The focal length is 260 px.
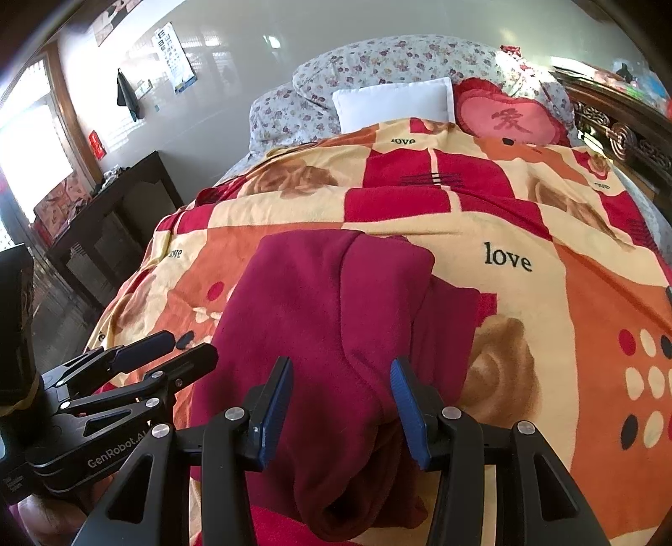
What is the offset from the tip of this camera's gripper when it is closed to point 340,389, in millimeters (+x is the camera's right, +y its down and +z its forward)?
(1, 15, 12)

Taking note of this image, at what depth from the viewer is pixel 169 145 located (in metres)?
1.252

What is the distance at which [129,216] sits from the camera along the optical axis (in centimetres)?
168.2

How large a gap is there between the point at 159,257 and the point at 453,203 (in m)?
0.542

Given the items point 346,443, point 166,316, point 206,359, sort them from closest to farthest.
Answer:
point 346,443 < point 206,359 < point 166,316

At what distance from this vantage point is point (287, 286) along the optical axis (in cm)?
22.0

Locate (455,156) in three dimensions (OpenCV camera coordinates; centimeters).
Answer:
(22.2, -26.8, 39.9)

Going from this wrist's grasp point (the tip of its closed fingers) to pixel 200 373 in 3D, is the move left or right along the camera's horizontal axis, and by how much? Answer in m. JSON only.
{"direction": "left", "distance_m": 0.084}

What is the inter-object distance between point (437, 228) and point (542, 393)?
0.195m

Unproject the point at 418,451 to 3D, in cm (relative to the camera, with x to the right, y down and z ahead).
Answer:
(2.6, 4.9, 7.0)

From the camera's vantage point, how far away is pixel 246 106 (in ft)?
3.505

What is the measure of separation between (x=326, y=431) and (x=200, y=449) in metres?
0.080

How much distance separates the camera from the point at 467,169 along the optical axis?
375mm

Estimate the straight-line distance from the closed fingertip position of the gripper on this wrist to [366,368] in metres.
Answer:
0.022

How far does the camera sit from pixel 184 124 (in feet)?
3.737

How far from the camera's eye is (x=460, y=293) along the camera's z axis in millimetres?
204

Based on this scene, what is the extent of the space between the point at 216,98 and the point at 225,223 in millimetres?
1275

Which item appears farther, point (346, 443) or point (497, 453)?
point (346, 443)

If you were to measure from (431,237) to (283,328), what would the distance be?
17.9cm

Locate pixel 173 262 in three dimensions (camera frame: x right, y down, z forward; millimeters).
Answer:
(-299, -66, 404)

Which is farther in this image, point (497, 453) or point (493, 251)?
point (493, 251)

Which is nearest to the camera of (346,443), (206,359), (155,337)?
(346,443)

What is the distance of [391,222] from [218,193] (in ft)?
1.699

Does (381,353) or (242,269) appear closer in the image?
(381,353)

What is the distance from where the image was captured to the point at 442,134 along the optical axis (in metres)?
0.435

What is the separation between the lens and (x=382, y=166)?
44.3 cm

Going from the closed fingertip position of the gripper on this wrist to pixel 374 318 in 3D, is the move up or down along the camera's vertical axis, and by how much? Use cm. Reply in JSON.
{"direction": "up", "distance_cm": 2.3}
